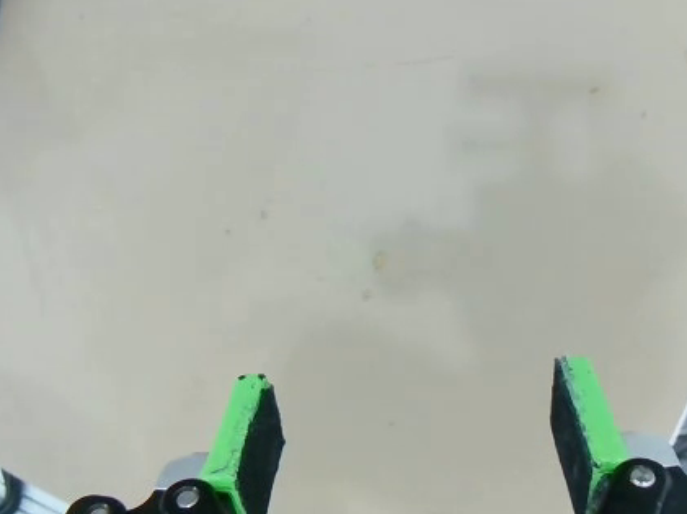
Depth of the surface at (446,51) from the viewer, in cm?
Approx. 32.3 centimeters.
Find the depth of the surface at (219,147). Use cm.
Approx. 35.8 centimeters.
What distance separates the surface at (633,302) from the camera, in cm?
Approx. 33.0 centimeters.
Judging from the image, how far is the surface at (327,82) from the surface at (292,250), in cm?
Approx. 10.3 centimeters.
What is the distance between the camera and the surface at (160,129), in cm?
Approx. 36.2 centimeters.
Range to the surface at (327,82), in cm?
Approx. 33.8 centimeters.
